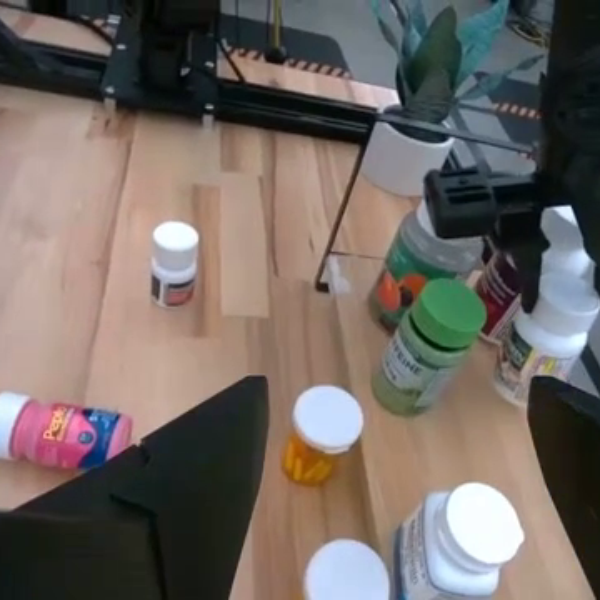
After a left-right flip of the picture, where would the green bottle at pixel (442, 324) sit relative to the pink bottle at pixel (67, 435): right or left? Return JSON.
=> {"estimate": "left"}
If one arm comes in from the left edge of the photo and another from the right, which arm is farther from the small white bottle at pixel (175, 257), right or left? Return JSON.
=> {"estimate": "right"}
Scanning the image from left to right, is the pink bottle at pixel (67, 435) passed before the small white bottle at pixel (175, 257)? Return JSON.
=> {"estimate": "yes"}
Which vertical edge of the frame is the closest one to the green bottle at pixel (442, 324), right or left? Return JSON.
=> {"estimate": "right"}
Trimming the picture strip by strip from its top, does the small white bottle at pixel (175, 257) survive longer than the pink bottle at pixel (67, 435)? Return JSON.
=> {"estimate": "no"}
